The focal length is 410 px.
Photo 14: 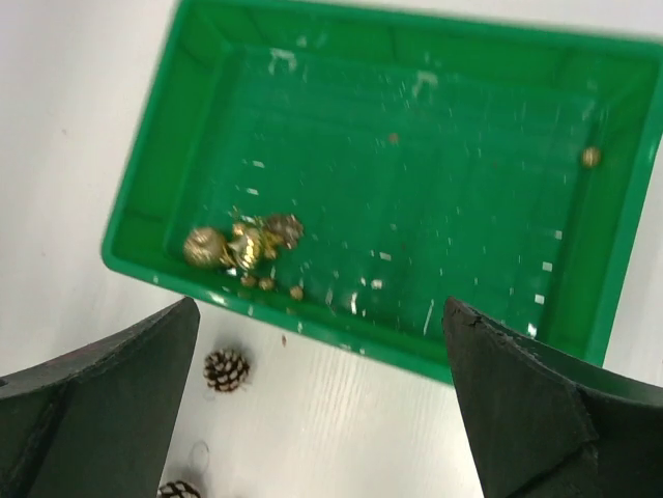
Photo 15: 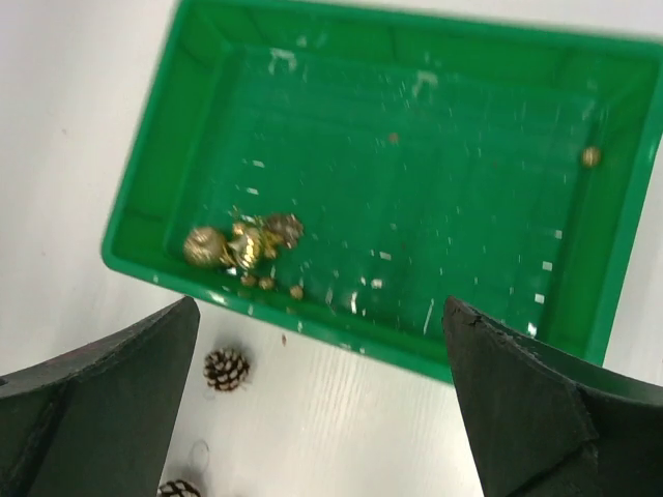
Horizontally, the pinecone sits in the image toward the left.
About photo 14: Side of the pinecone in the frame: left.
